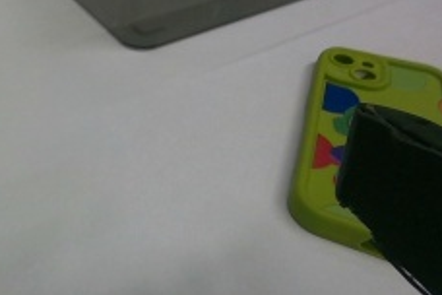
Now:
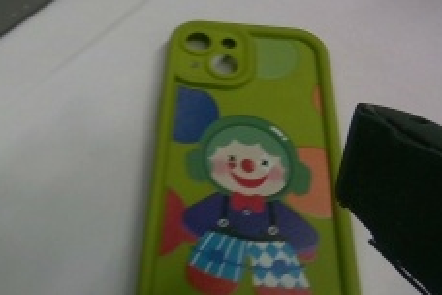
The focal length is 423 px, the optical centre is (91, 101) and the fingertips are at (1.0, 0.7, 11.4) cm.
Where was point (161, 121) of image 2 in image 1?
[313, 98]
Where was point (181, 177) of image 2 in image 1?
[329, 130]
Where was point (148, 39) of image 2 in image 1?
[299, 59]
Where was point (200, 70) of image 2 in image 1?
[345, 75]
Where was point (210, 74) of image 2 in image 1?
[352, 78]
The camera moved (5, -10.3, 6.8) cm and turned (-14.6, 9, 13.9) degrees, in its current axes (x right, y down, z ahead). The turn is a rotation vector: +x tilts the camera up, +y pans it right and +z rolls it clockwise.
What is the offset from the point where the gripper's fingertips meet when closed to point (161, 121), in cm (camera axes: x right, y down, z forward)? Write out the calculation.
In image 1: (313, 98)
Lens distortion: small
Without the rotation = (313, 98) rotated by (14.6, -9, -13.9) degrees = (223, -53)
Shift in y = -53 - 121 = -174 px
Pixels from centre = -53 - 101 = -154 px
Depth = (focal length × move down - pixels from centre × move ahead) / shift = (423 × (-10.3) - (-154) × 6.8) / (-174) = (-4356.9 - (-1047.2)) / (-174) = -3309.7 / (-174) = 19.0 cm
Right of the camera = (x - centre x) × depth / focal length = (161 - 91) × 19.0 / 423 = 3.1 cm
Down from the camera = (y - centre y) × depth / focal length = (121 - 101) × 19.0 / 423 = 0.9 cm
From the fingertips = (right, down, depth) - fingertips = (3.1, 0.9, 19.0) - (1.0, 0.7, 11.4) = (2.1, 0.2, 7.6) cm
If I closed now, would that point be between the fingertips? no
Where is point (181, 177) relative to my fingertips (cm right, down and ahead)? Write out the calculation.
In image 1: (329, 130)
Lens distortion: small
Without the rotation = (329, 130) rotated by (14.6, -9, -13.9) degrees = (241, -25)
Shift in y = -25 - 177 = -202 px
Pixels from centre = -25 - 101 = -126 px
Depth = (focal length × move down - pixels from centre × move ahead) / shift = (423 × (-10.3) - (-126) × 6.8) / (-202) = (-4356.9 - (-856.8)) / (-202) = -3500.1 / (-202) = 17.3 cm
Right of the camera = (x - centre x) × depth / focal length = (181 - 91) × 17.3 / 423 = 3.7 cm
Down from the camera = (y - centre y) × depth / focal length = (177 - 101) × 17.3 / 423 = 3.1 cm
From the fingertips = (right, down, depth) - fingertips = (3.7, 3.1, 17.3) - (1.0, 0.7, 11.4) = (2.7, 2.4, 5.9) cm
If I closed now, would that point be between the fingertips? no
